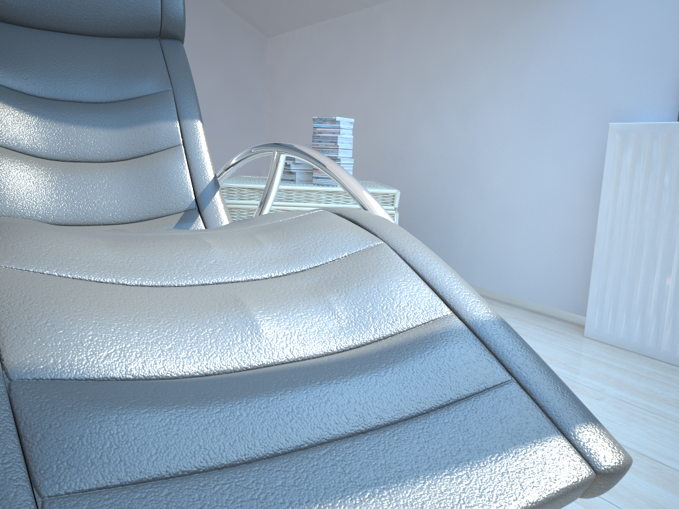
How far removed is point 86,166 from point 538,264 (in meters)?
1.86

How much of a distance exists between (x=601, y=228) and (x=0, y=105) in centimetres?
195

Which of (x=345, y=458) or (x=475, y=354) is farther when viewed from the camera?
(x=475, y=354)

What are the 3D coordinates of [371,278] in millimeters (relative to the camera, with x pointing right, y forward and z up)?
(44, 805, -33)

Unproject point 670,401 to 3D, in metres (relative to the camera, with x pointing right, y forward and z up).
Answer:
(0.93, 1.66, -0.42)

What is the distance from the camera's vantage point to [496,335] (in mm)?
742

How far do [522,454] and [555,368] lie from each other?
4.58 ft

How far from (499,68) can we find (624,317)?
1.24m

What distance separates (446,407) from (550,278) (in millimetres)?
2033

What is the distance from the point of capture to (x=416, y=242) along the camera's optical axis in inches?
36.5

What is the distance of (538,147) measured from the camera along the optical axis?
8.26 feet

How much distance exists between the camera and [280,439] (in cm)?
54

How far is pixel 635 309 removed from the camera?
2.07 metres

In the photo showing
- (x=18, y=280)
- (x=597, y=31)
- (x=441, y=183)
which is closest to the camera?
(x=18, y=280)

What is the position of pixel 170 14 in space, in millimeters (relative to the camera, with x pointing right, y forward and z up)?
(-524, 1819, 741)

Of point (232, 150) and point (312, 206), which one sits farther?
point (232, 150)

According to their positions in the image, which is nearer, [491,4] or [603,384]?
[603,384]

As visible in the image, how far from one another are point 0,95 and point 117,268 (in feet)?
3.39

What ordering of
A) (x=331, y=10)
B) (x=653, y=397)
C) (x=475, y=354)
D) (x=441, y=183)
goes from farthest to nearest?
1. (x=331, y=10)
2. (x=441, y=183)
3. (x=653, y=397)
4. (x=475, y=354)

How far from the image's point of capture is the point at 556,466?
0.58 metres

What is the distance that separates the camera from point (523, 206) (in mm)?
2603

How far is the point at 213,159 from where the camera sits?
14.7 ft

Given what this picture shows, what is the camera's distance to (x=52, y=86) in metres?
1.58
